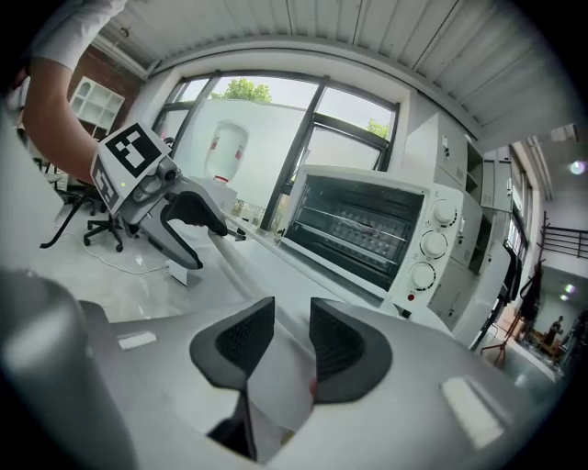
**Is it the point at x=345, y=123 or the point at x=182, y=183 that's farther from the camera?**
point at x=345, y=123

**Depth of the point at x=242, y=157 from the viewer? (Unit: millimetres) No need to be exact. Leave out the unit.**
967

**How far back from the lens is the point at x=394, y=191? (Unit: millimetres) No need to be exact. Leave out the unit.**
262

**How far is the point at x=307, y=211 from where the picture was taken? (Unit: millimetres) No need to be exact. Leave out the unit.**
467

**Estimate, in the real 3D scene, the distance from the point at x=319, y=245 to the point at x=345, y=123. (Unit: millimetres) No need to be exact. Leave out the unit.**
1499

